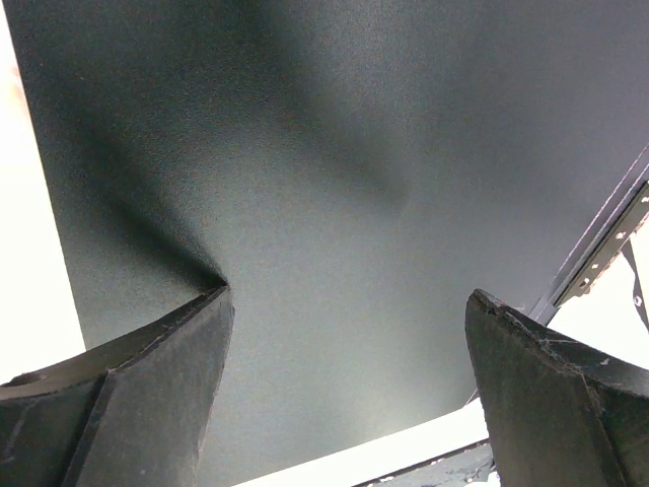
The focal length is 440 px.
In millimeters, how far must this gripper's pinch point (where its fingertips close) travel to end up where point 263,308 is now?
33

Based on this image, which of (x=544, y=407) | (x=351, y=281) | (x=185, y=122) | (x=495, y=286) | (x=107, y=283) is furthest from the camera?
(x=495, y=286)

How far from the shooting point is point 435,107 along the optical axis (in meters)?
0.133

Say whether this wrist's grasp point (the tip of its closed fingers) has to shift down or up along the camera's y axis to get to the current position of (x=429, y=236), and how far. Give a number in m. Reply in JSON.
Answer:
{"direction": "up", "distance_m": 0.022}

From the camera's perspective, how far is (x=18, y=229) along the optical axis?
110mm

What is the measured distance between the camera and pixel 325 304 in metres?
0.175

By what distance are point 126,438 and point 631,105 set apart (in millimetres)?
206

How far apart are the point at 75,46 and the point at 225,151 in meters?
0.039

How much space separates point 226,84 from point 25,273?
73mm

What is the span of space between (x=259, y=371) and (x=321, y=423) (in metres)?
0.080

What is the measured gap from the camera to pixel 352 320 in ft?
0.625

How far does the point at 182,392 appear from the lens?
0.108 metres

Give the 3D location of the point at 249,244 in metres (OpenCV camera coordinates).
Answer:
(-0.023, 0.000, 0.140)

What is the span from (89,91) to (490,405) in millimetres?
125

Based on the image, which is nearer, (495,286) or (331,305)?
(331,305)

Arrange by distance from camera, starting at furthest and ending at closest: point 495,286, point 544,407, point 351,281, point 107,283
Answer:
point 495,286, point 351,281, point 107,283, point 544,407

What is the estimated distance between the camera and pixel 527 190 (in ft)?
0.590

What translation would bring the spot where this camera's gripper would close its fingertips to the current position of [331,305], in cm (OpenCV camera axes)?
(-0.4, 0.6, 2.8)

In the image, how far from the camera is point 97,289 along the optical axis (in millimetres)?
130

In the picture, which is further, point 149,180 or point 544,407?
point 149,180

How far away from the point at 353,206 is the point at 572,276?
18.1cm

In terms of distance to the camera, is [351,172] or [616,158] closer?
[351,172]

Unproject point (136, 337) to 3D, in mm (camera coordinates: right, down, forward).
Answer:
(-43, 21, 102)

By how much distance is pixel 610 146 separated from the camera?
184 millimetres

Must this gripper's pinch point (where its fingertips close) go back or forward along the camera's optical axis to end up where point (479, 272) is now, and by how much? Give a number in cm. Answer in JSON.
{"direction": "forward", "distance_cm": 5.8}

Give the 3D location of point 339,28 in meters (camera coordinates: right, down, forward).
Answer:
(0.004, -0.052, 0.107)

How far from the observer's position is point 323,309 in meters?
0.178
